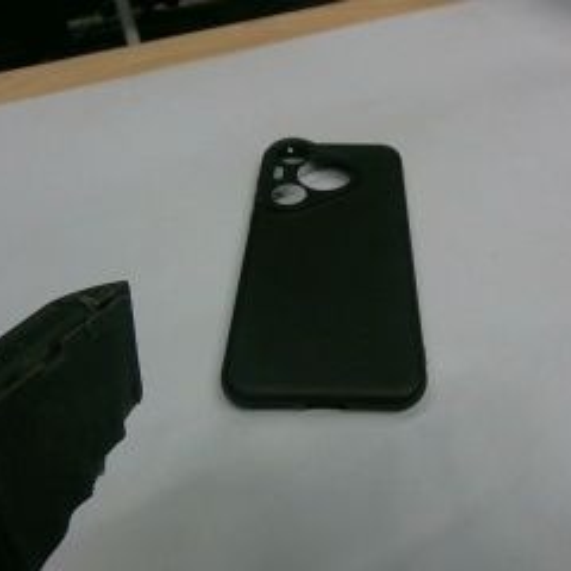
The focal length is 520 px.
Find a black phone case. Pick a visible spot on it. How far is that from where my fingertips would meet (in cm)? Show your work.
Where the fingertips would meet: pixel (384, 320), depth ≈ 11.4 cm
Black phone case: pixel (331, 277), depth ≈ 22.7 cm
Forward = object depth − fingertip depth = 22.7 − 11.4 = 11.3 cm
Right of the fingertips ≈ -1.3 cm
Down from the fingertips ≈ -1.1 cm
Distance = √(forward² + right² + down²) = √(11.3² + (-1.3)² + (-1.1)²) = 11.4 cm
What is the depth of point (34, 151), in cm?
30.4
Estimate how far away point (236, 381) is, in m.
0.192
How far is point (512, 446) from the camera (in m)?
0.186
